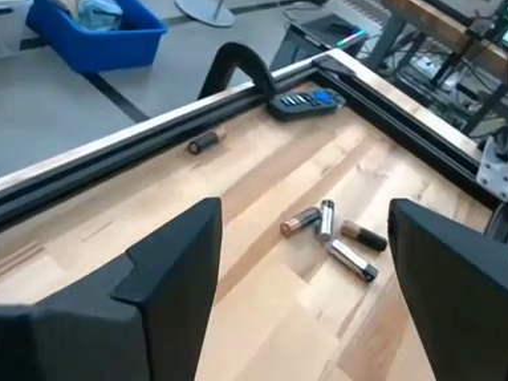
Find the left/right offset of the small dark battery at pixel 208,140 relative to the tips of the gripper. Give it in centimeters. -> Left by 7.8 cm.
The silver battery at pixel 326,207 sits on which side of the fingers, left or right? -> Right.
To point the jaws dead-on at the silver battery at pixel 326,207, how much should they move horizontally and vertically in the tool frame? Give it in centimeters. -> Right by 4.5 cm, down by 15.5 cm.
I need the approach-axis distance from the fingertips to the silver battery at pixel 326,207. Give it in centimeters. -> 29.7 cm.
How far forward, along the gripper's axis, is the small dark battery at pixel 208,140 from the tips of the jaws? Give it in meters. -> 0.331 m.
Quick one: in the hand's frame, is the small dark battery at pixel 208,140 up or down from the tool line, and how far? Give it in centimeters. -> Down by 9.4 cm.
